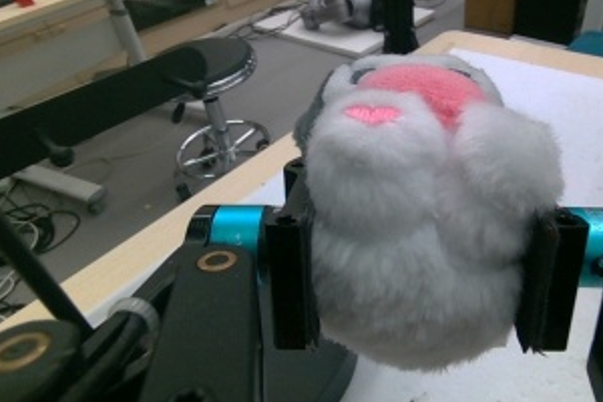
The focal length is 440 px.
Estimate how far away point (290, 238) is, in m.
0.076
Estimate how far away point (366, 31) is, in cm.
242.0
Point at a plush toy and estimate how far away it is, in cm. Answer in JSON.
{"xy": [433, 163], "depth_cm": 7.6}
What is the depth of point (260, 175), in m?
0.485
